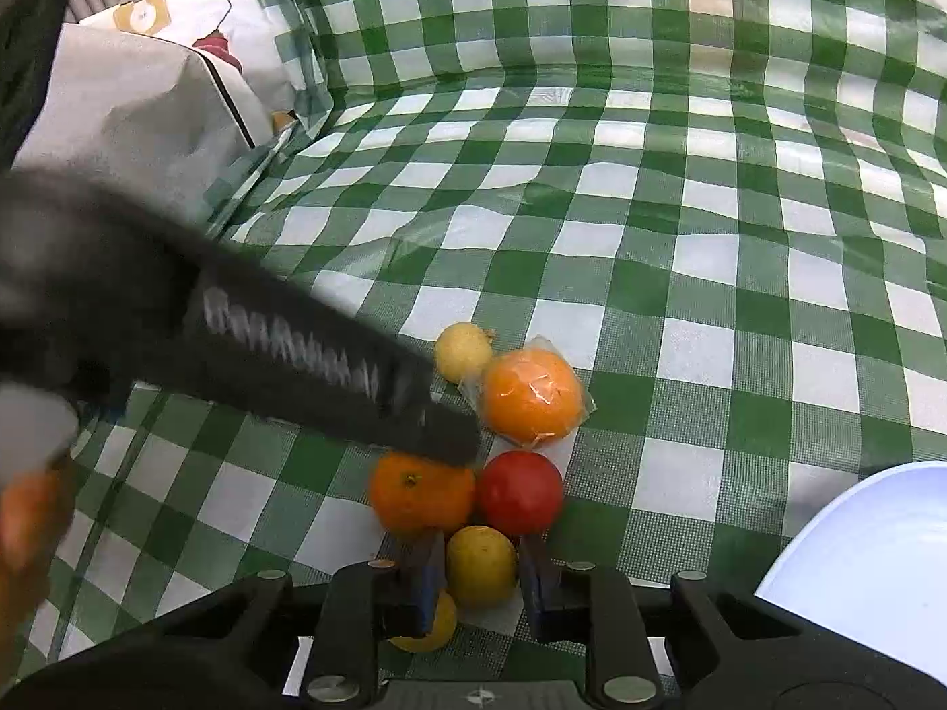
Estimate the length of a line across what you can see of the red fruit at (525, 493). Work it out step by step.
Real span ≈ 3.0 cm
Edges: (476, 493), (563, 493)
Span in pixels = 563 − 476 = 87 px
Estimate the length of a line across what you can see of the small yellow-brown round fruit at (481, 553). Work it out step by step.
Real span ≈ 2.4 cm
Edges: (481, 525), (481, 606)
Span in pixels = 606 − 525 = 81 px
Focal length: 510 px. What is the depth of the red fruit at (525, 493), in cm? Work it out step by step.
Depth = focal length × real span / span in pixels = 510 × 3.0 / 87 = 17.6 cm
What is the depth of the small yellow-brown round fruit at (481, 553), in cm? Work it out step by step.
Depth = focal length × real span / span in pixels = 510 × 2.4 / 81 = 15.1 cm
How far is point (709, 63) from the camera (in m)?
0.28
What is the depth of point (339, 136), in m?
0.36
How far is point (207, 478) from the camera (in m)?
0.22
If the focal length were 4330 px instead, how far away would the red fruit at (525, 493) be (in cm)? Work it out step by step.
Depth = focal length × real span / span in pixels = 4330 × 3.0 / 87 = 149.3 cm
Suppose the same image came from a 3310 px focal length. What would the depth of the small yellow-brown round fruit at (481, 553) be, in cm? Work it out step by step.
Depth = focal length × real span / span in pixels = 3310 × 2.4 / 81 = 98.1 cm
